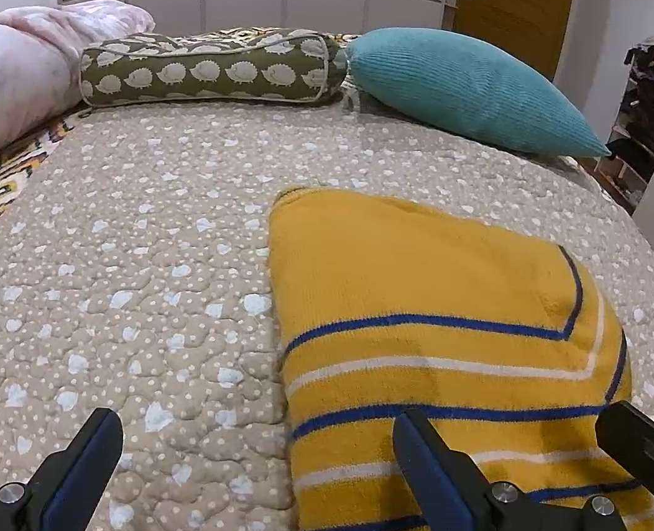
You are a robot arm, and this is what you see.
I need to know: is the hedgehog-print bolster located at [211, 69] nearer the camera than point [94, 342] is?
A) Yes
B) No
B
